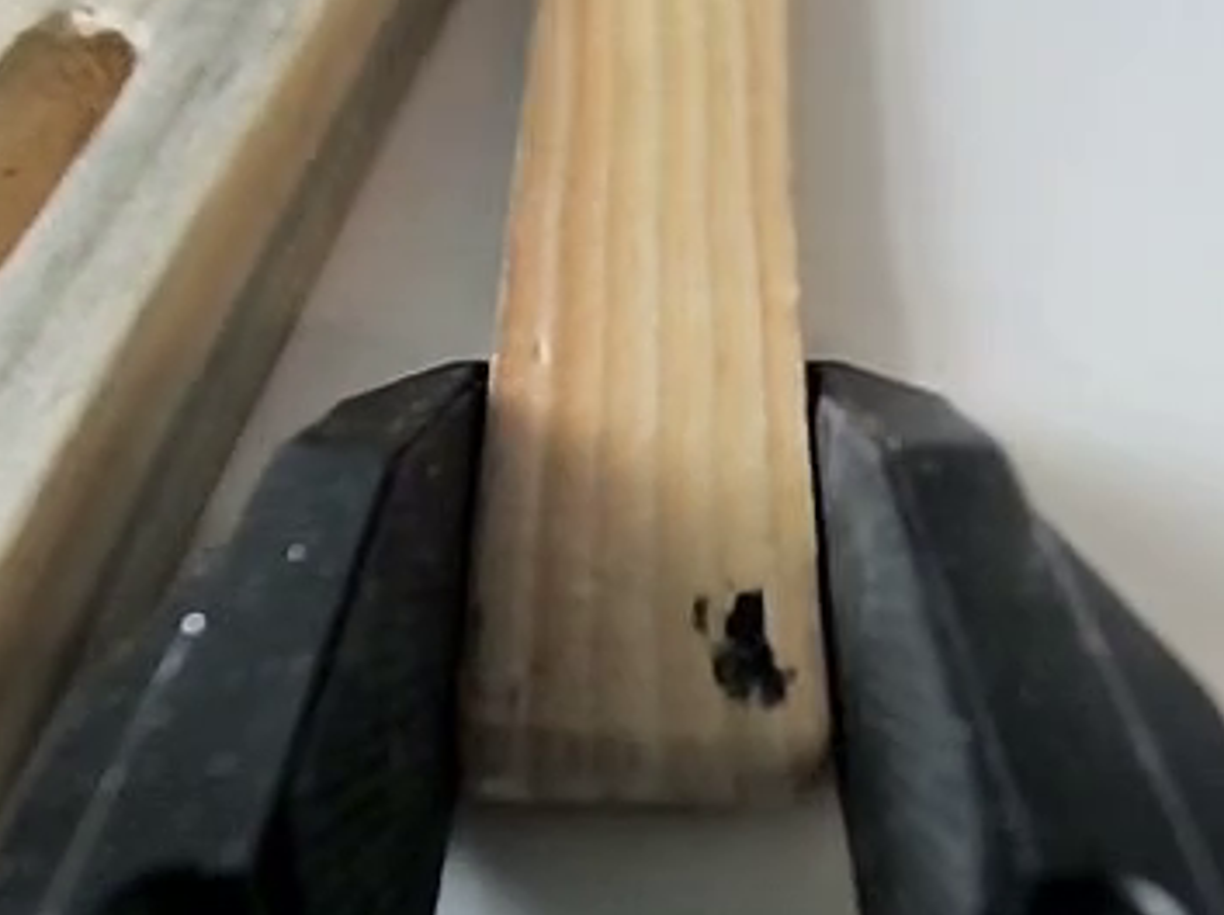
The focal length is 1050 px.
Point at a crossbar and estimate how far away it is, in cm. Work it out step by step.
Location: (657, 133)
Edge pixels: (507, 237), (795, 237)
Apparent size = 795 - 507 = 288 px
Real size ~ 2.7 cm
Distance = focal length * real size / apparent size = 1050 * 2.7 / 288 = 9.8 cm
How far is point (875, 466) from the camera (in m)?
0.072
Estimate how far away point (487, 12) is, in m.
0.123
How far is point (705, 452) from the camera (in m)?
0.087
